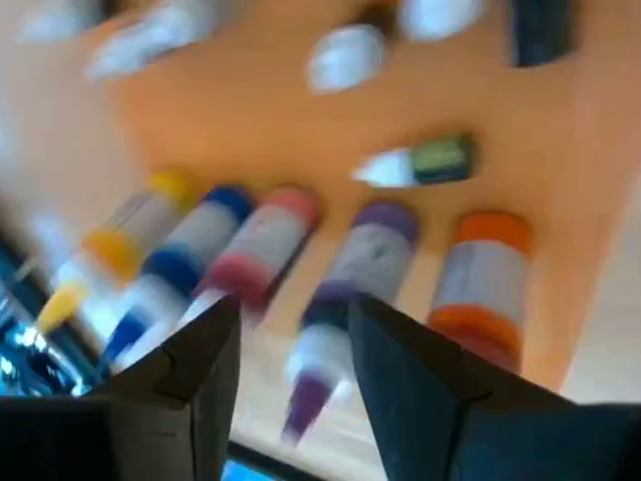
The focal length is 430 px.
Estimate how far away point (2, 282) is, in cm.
51.3
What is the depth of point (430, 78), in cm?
16.5
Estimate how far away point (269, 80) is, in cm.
19.8
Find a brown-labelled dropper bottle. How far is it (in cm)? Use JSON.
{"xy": [349, 54], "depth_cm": 14.8}
